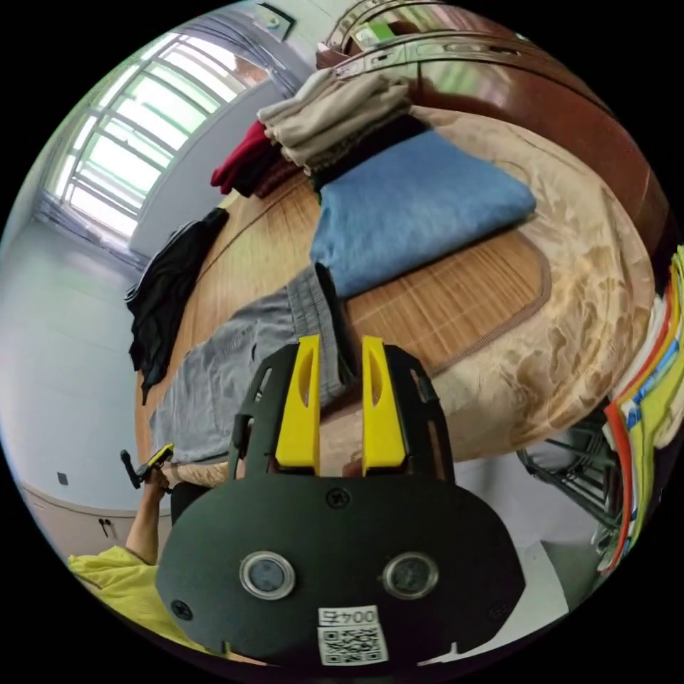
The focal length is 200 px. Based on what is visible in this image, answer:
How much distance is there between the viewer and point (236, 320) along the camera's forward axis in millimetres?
402

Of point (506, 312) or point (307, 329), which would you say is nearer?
point (506, 312)

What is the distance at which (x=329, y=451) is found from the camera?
25.2 cm

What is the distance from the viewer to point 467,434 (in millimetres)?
179

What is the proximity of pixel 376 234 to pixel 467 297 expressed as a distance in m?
0.159

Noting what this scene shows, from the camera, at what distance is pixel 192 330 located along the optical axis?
1.963 ft

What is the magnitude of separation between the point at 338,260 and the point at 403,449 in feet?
0.922

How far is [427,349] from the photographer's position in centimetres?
22.0

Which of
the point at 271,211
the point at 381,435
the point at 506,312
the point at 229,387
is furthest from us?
the point at 271,211

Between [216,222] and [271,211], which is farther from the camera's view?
[216,222]

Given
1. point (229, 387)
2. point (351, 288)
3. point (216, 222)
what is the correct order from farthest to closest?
point (216, 222), point (229, 387), point (351, 288)

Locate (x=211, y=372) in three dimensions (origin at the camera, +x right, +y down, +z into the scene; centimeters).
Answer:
(-31.9, 5.9, 42.7)

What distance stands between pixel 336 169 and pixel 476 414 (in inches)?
20.63

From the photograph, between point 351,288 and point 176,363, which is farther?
point 176,363

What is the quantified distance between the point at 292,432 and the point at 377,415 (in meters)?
0.034

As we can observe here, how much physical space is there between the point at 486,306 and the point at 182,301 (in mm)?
1022

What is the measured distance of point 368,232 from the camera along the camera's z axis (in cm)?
27.6

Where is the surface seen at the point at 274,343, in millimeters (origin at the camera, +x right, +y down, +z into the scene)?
(-105, -7, 303)

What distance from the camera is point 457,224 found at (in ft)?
0.648

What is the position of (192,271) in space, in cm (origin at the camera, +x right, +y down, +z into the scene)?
(-66.6, -34.2, 69.8)

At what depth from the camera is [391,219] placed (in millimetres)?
256

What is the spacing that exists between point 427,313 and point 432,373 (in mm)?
75

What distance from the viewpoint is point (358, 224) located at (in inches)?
11.46
